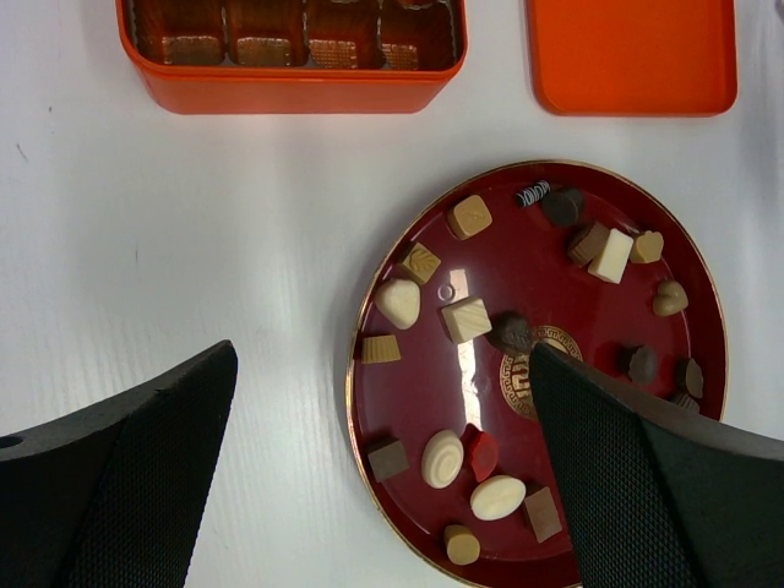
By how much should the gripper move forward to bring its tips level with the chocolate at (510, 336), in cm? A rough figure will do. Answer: About 11 cm along the axis.
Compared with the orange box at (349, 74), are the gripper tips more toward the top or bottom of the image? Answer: The gripper tips are nearer the bottom of the image than the orange box at (349, 74).
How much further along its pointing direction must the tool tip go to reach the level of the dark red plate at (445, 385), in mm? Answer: 84 mm in the pointing direction.
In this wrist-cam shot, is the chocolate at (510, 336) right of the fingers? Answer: yes
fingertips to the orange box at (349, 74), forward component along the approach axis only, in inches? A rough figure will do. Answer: 7 in from the fingertips.
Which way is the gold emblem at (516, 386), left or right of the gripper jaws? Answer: Should be right.
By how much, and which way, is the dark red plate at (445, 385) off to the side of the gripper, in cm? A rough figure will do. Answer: Estimate: 4 cm right.
